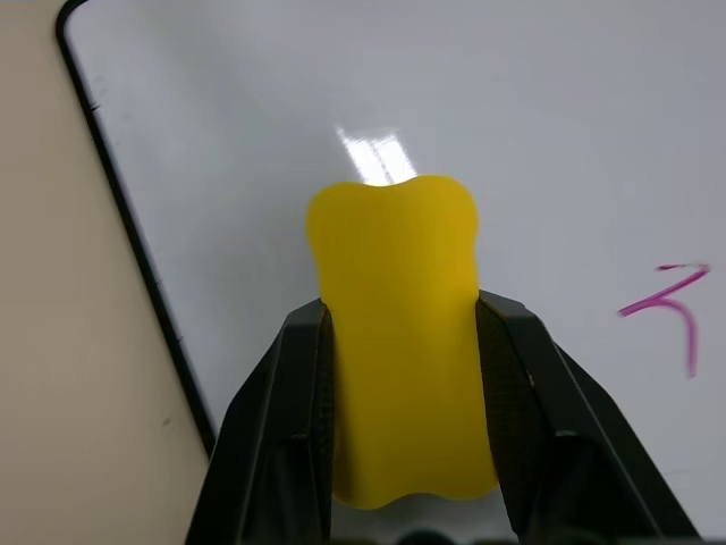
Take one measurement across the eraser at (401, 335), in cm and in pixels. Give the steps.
True size ≈ 6.0 cm
Endpoints: (388, 186), (416, 492)
Size in pixels = √((416 − 388)² + (492 − 186)²) = 307 px
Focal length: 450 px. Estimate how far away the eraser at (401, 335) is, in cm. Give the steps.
Depth = focal length × true size ÷ size in pixels = 450 × 6.0 ÷ 307 = 8.8 cm
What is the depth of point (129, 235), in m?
0.126
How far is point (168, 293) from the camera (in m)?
0.122
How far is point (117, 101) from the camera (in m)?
0.137
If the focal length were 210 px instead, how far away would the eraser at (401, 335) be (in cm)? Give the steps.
Depth = focal length × true size ÷ size in pixels = 210 × 6.0 ÷ 307 = 4.1 cm
